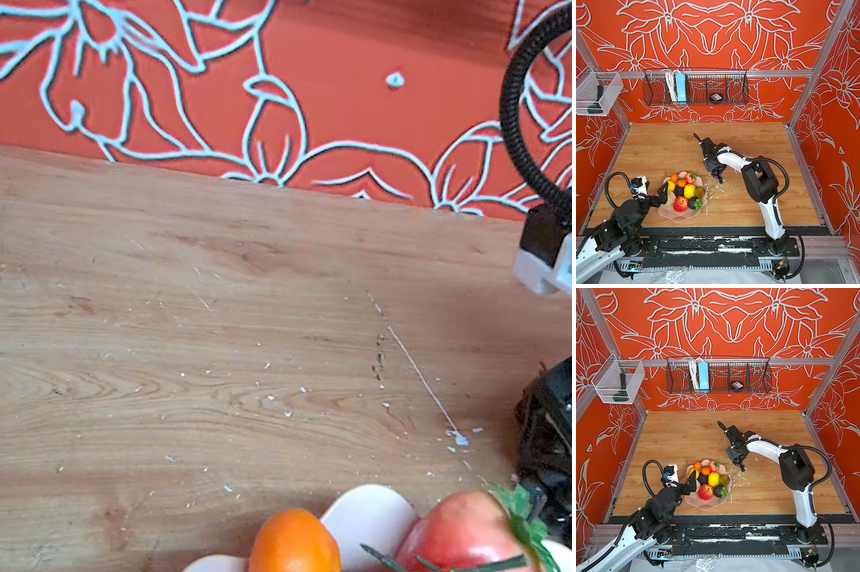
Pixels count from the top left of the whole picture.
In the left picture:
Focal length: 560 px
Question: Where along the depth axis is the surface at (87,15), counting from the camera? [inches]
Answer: Somewhere near 21.9 in.

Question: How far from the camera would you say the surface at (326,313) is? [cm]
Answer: Around 49.2 cm.

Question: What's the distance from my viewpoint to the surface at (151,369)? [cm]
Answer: I'd estimate 39.3 cm.

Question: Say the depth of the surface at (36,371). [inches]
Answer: About 14.5 in from the camera.

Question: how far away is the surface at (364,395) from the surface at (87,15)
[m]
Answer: My estimate is 0.421 m.

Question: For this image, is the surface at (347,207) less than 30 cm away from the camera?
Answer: No.

